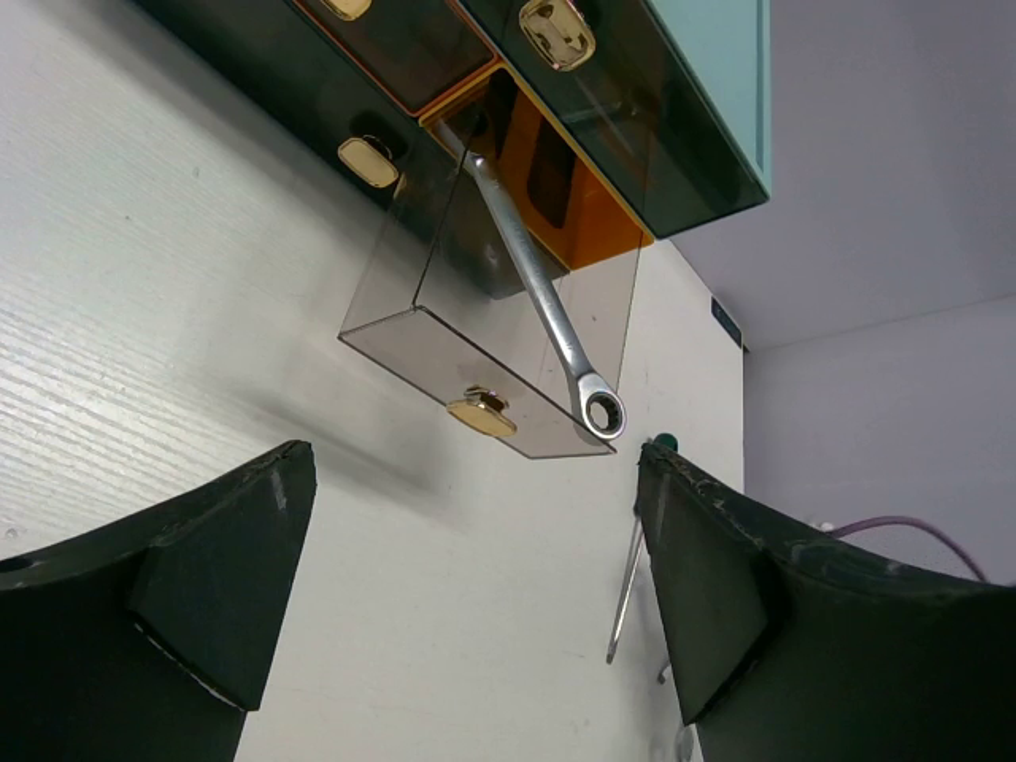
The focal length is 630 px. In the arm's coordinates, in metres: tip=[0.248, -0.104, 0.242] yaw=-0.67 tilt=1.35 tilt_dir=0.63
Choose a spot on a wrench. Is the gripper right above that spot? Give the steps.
Wrench: at (591, 392)
Spot straight below the gripper: (111, 527)
Offset right in the image ≈ 0.187 m
Offset up in the image ≈ 0.082 m
Image right, in the arm's axes = (cos(yaw), sin(yaw)) = (cos(-0.67), sin(-0.67)) = (0.784, -0.621)
Image up, in the arm's axes = (-sin(yaw), cos(yaw)) = (0.621, 0.784)
Move = offset right · image right + offset up · image up = 0.187 · (0.784, -0.621) + 0.082 · (0.621, 0.784) = (0.198, -0.052) m
New position = tip + move = (0.248, -0.104) + (0.198, -0.052) = (0.446, -0.156) m
Length of the move = √(0.198² + (-0.052)²) = 0.205 m
Lined up (within 0.02 m)? 0.205 ≥ 0.02, so no
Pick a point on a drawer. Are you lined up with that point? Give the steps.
Drawer: at (632, 103)
Spot straight below the gripper: (111, 527)
Offset right in the image ≈ 0.142 m
Offset up in the image ≈ 0.222 m
Image right, in the arm's axes = (cos(yaw), sin(yaw)) = (cos(-0.67), sin(-0.67)) = (0.784, -0.621)
Image up, in the arm's axes = (-sin(yaw), cos(yaw)) = (0.621, 0.784)
Move = offset right · image right + offset up · image up = 0.142 · (0.784, -0.621) + 0.222 · (0.621, 0.784) = (0.249, 0.086) m
New position = tip + move = (0.248, -0.104) + (0.249, 0.086) = (0.497, -0.018) m
Length of the move = √(0.249² + 0.086²) = 0.263 m
Lined up (within 0.02 m)? 0.263 ≥ 0.02, so no
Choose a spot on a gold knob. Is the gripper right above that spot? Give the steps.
Gold knob: at (478, 411)
Spot straight below the gripper: (111, 527)
Offset right in the image ≈ 0.119 m
Offset up in the image ≈ 0.060 m
Image right, in the arm's axes = (cos(yaw), sin(yaw)) = (cos(-0.67), sin(-0.67)) = (0.784, -0.621)
Image up, in the arm's axes = (-sin(yaw), cos(yaw)) = (0.621, 0.784)
Move = offset right · image right + offset up · image up = 0.119 · (0.784, -0.621) + 0.060 · (0.621, 0.784) = (0.131, -0.027) m
New position = tip + move = (0.248, -0.104) + (0.131, -0.027) = (0.379, -0.131) m
Length of the move = √(0.131² + (-0.027)²) = 0.134 m
Lined up (within 0.02 m)? 0.134 ≥ 0.02, so no
